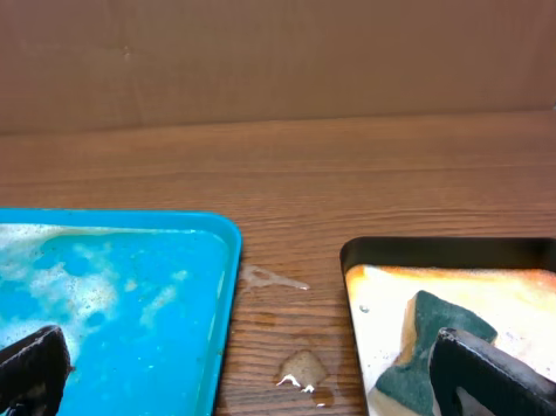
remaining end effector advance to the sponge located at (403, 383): 0.09 meters.
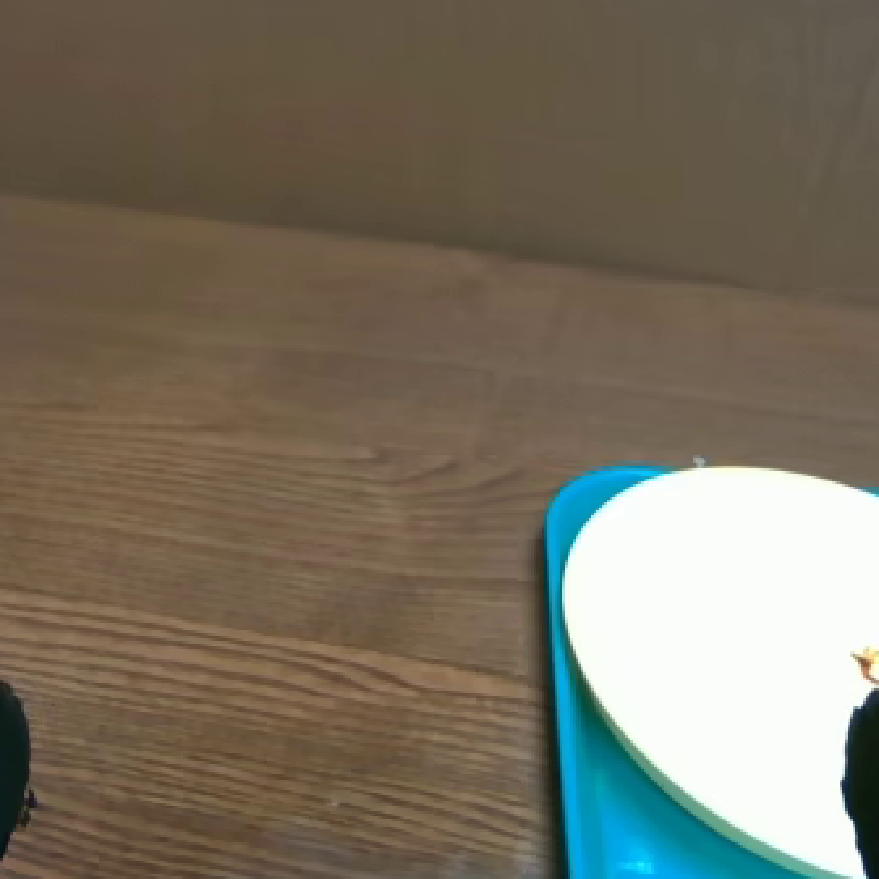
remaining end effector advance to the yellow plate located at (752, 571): 0.21 meters.
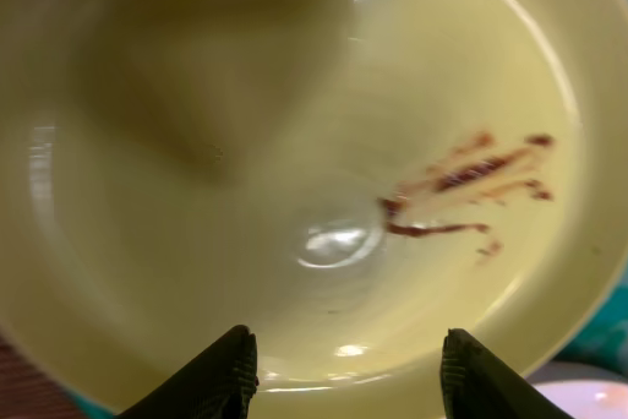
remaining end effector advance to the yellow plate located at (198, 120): 0.04 meters.
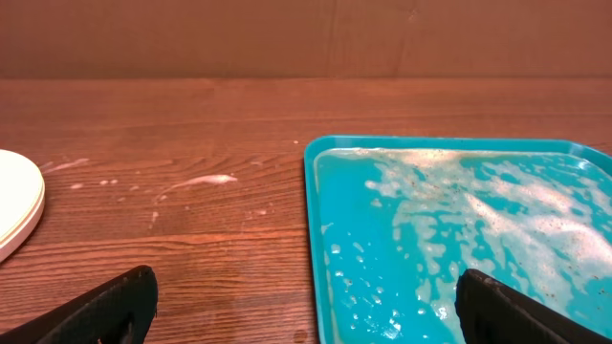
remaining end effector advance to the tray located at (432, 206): 0.22 meters.
